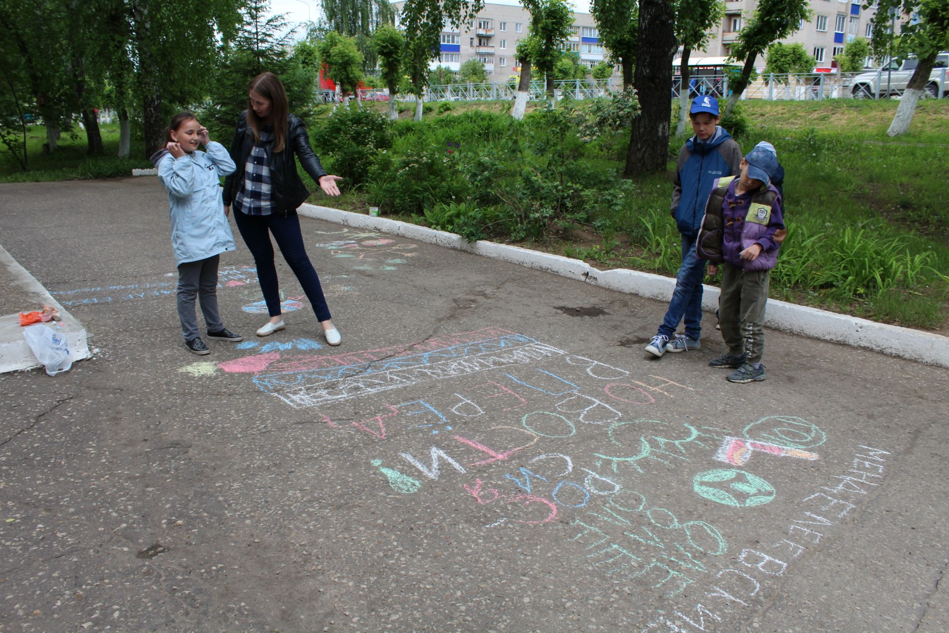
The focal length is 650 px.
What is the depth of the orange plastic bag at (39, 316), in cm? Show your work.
Edge pixels: (19, 319), (58, 311)
True span ≈ 26.9 cm
Span in the image = √((58 - 19)² + (319 - 311)²) = 40 px
Distance = focal length · true span / span in the image = 650 · 26.9 / 40 = 437.1 cm
